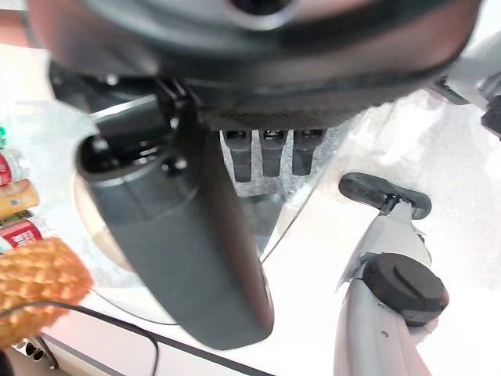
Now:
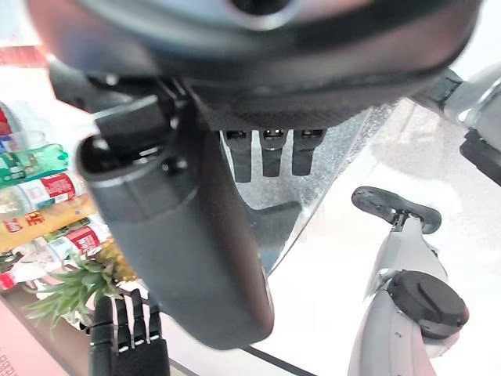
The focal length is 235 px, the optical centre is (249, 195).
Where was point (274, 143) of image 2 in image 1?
on the gripper
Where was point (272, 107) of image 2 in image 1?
on the gripper
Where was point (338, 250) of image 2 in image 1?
[325, 244]
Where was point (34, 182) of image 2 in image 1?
out of view
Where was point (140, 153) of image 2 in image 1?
on the gripper
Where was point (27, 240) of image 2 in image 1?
out of view
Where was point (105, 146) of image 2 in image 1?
on the gripper
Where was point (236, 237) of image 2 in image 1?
on the gripper
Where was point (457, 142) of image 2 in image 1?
[445, 120]
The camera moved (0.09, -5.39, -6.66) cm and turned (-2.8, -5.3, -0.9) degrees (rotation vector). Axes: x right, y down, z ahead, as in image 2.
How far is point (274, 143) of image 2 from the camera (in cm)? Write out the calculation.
Match in image 1: it moves with the camera, so can't triangulate
Estimated depth ≈ 14.4 cm
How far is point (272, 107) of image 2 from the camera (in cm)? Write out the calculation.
Match in image 1: it moves with the camera, so can't triangulate
Estimated depth ≈ 5.7 cm
